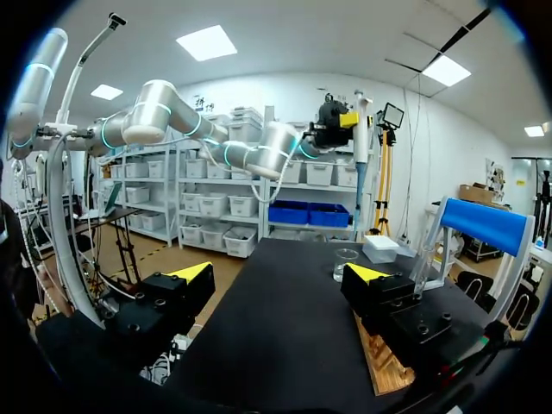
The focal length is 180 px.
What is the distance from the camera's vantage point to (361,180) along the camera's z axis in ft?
1.02

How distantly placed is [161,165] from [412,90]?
13.008 ft

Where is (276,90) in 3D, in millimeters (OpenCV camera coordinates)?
(-47, -1611, 2287)

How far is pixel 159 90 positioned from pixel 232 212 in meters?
1.79

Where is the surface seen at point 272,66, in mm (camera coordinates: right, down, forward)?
(-97, -1955, 2120)

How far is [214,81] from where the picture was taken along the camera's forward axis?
2390 millimetres

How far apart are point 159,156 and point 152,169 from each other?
2.091 ft

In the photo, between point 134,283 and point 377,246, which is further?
point 134,283

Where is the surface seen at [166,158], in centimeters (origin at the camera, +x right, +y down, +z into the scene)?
(-149.0, -56.6, 200.8)

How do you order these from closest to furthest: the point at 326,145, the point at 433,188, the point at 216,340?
the point at 216,340 < the point at 326,145 < the point at 433,188

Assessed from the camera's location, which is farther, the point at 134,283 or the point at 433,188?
the point at 433,188

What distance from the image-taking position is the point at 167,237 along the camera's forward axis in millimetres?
2181

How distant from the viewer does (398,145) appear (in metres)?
2.13

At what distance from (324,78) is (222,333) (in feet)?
9.47

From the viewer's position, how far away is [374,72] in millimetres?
1826

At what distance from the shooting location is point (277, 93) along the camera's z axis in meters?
2.29

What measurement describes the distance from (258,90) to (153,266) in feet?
8.93

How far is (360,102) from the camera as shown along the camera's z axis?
27.4 centimetres

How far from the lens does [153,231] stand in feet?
7.60

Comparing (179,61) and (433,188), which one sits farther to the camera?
(433,188)

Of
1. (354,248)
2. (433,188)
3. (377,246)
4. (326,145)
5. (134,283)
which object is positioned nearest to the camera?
(326,145)

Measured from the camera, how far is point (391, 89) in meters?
2.02

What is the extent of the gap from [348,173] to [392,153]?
3.520ft
